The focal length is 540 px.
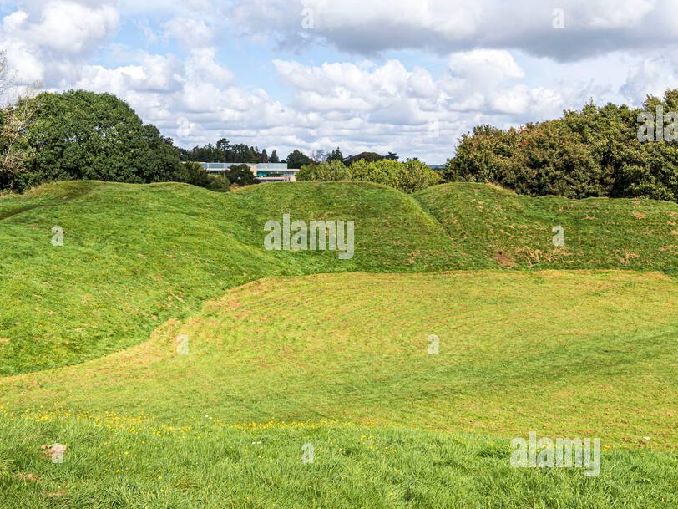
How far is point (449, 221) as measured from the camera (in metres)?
52.7

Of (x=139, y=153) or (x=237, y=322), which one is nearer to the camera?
(x=237, y=322)

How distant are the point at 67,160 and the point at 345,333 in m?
58.4

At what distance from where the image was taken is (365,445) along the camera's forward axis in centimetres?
1017

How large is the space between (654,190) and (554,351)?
5399 cm

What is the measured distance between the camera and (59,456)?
761 cm

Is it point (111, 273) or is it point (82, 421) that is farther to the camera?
point (111, 273)

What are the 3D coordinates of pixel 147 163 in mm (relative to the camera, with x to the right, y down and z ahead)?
(-27048, -12735, 75655)

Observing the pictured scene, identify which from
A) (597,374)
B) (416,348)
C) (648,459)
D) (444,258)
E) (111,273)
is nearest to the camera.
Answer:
(648,459)

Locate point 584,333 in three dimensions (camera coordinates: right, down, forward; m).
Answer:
(12.45, 4.09, 28.41)

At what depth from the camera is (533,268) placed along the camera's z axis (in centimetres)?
4601

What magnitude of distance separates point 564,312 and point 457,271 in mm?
11630

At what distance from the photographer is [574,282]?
137 feet

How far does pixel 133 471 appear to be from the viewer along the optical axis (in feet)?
24.7

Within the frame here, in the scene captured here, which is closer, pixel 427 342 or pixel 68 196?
pixel 427 342

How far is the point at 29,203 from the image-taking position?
43512 mm

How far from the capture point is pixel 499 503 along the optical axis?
7517 millimetres

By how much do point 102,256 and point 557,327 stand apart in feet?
87.9

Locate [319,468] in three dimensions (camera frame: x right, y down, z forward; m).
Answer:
(-0.33, 3.43, 8.59)

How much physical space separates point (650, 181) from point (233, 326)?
61.5 metres

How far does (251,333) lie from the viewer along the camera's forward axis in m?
27.2

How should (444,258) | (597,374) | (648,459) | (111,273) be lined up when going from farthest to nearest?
(444,258) → (111,273) → (597,374) → (648,459)

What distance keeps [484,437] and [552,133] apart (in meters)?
78.6
